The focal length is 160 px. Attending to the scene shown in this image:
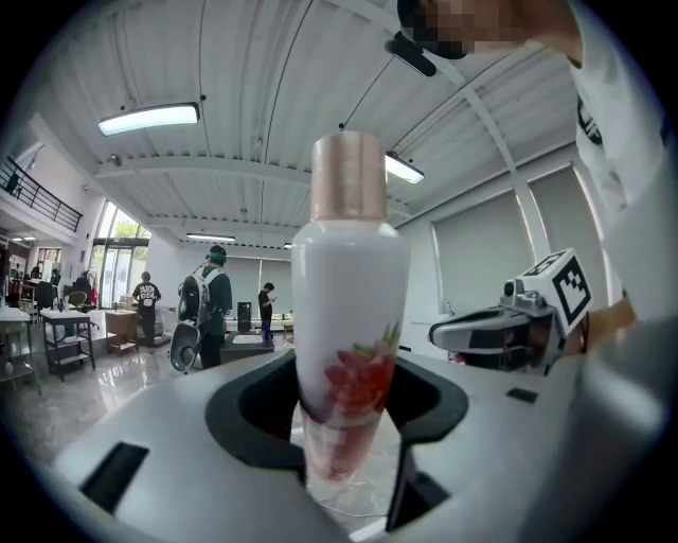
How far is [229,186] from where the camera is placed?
6.995 feet

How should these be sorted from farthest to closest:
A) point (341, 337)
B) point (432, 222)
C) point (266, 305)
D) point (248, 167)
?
point (266, 305) → point (432, 222) → point (248, 167) → point (341, 337)

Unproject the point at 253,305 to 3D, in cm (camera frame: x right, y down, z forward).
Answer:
(-282.7, 111.7, 499.6)

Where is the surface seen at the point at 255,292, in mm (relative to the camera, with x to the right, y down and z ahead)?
(-2746, 650, 5031)

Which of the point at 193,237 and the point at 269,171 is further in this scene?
the point at 193,237

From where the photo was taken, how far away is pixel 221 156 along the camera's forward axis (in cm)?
152.9

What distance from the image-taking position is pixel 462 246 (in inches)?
95.23

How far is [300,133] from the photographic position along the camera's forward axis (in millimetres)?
1413

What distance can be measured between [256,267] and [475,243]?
5807 mm

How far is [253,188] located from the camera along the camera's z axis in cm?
227.9

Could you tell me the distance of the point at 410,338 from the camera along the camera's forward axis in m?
3.355

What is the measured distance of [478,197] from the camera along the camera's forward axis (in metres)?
2.032

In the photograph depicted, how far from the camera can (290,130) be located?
1.375 metres

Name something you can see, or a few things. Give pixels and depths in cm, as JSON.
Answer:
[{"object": "tall white flower-printed bottle", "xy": [349, 309], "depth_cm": 5.8}]

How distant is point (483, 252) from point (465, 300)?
2.872 feet

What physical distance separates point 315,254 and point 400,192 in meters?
3.068

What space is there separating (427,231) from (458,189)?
1.062 meters

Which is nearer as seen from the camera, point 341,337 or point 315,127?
point 341,337
